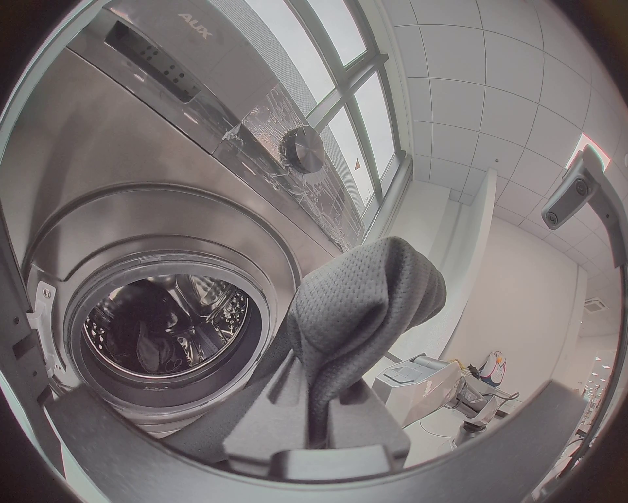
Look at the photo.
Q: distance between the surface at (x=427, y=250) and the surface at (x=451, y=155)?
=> 143.4 centimetres.
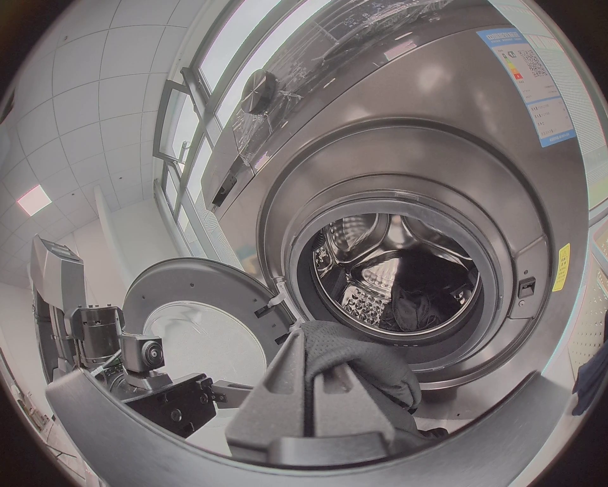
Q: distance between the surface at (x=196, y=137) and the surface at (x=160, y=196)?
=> 218.7 centimetres.
